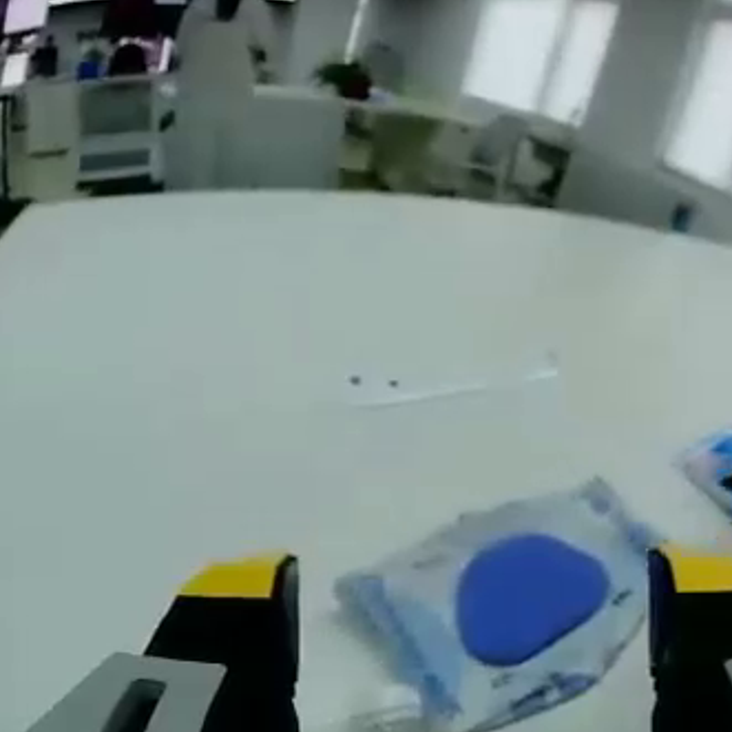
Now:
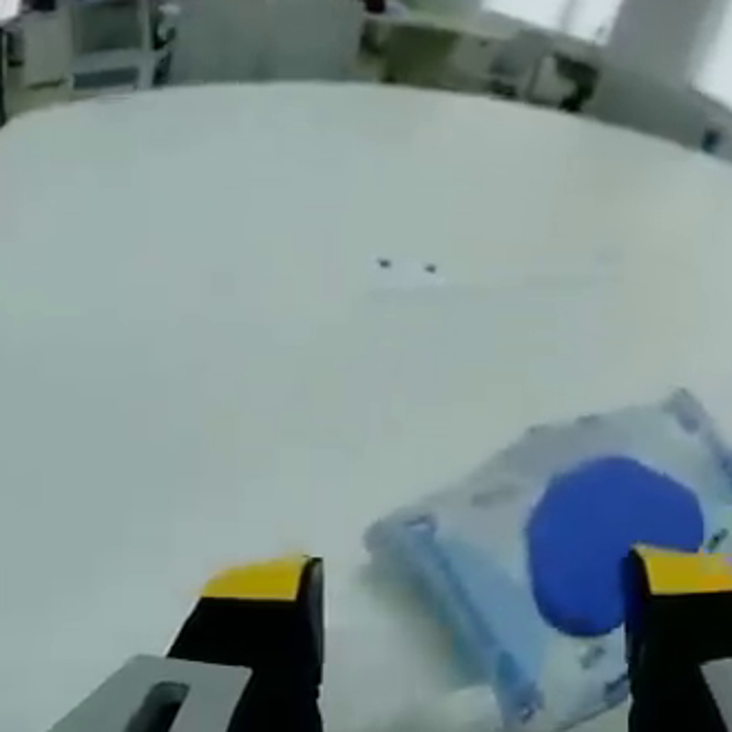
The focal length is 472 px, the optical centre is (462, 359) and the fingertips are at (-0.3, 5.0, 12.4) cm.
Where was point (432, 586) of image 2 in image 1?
[381, 627]
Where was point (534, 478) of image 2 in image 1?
[463, 549]
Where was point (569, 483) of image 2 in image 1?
[493, 554]
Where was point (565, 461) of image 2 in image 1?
[490, 537]
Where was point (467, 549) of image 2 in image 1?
[408, 600]
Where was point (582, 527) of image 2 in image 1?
[504, 586]
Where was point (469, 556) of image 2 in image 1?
[410, 605]
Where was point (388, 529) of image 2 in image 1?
[348, 583]
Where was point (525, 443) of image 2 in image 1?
[456, 525]
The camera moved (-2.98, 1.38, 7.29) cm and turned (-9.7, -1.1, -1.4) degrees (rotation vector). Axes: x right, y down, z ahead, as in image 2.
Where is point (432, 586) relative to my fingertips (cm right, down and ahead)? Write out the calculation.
Same point in image 1: (381, 627)
Lens distortion: too large to triangulate
Estimated depth: about 15.1 cm
Right of the camera: about -1.1 cm
Down from the camera: about 7.9 cm
Offset = (right, down, depth) - fingertips = (-1.1, 7.9, 15.1) - (-0.3, 5.0, 12.4) = (-0.8, 2.9, 2.7) cm
Is that point where the fingertips would close? no
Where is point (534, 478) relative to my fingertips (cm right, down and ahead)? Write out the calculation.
Same point in image 1: (463, 549)
Lens distortion: small
Corrected for the turn = (463, 549) rotated by (9.7, 1.1, 1.4) degrees = (468, 461)
Disparity in x = 468 - 534 = -66 px
Pixels from centre = 468 - 462 = 6 px
Depth = (focal length * move right - pixels from centre * move ahead) / disparity = (472 * (-2.98) - 6 * 7.29) / (-66) = (-1406.56 - 43.74) / (-66) = -1450.3 / (-66) = 22.0 cm
Right of the camera: about 3.4 cm
Down from the camera: about 5.7 cm
Offset = (right, down, depth) - fingertips = (3.4, 5.7, 22.0) - (-0.3, 5.0, 12.4) = (3.7, 0.7, 9.6) cm
Is that point where the fingertips would close? no
